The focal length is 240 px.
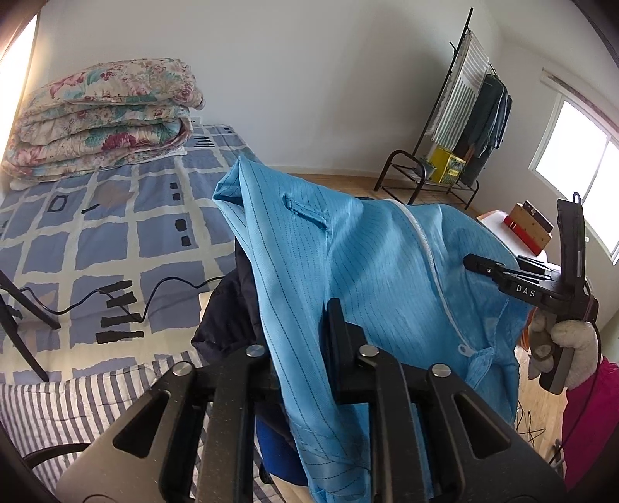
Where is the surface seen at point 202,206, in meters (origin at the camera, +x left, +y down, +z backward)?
(0.242, -0.087, -0.494)

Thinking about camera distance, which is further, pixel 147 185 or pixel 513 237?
pixel 513 237

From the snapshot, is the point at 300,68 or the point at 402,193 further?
the point at 402,193

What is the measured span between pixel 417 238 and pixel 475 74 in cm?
190.1

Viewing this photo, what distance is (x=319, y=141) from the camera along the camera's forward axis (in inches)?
56.88

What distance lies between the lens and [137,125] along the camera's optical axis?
489 mm

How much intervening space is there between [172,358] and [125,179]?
0.519m

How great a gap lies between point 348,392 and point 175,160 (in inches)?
29.83

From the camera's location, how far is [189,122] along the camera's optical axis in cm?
57.6

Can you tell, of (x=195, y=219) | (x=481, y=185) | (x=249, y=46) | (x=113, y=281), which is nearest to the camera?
(x=113, y=281)

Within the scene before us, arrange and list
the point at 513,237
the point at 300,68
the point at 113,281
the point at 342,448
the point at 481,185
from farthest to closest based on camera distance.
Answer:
the point at 481,185 > the point at 513,237 > the point at 300,68 > the point at 113,281 > the point at 342,448

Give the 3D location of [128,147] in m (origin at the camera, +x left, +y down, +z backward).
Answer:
(0.531, -0.285, -0.503)

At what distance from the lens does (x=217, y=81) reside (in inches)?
34.67

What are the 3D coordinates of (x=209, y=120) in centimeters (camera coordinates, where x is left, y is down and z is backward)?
(50.8, -62.4, -100.6)

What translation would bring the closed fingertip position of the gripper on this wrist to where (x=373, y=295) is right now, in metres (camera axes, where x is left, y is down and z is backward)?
(-0.043, 0.000, -0.026)

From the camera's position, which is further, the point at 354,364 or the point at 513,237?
the point at 513,237

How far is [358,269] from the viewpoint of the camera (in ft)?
0.518

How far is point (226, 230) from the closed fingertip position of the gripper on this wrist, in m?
0.375

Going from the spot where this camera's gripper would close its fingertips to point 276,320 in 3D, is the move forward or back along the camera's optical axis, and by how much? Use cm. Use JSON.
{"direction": "back", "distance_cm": 5.2}

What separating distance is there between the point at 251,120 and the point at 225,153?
50.4 centimetres

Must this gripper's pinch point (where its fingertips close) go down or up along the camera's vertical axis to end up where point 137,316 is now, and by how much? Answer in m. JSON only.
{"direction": "down", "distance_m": 0.066}

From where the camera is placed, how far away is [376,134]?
162.7 cm

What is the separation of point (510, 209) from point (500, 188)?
268 mm

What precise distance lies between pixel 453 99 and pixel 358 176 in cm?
97.9

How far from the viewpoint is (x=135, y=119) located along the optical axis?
0.460m

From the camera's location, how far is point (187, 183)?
1.784 feet

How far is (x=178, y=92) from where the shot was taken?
0.459 m
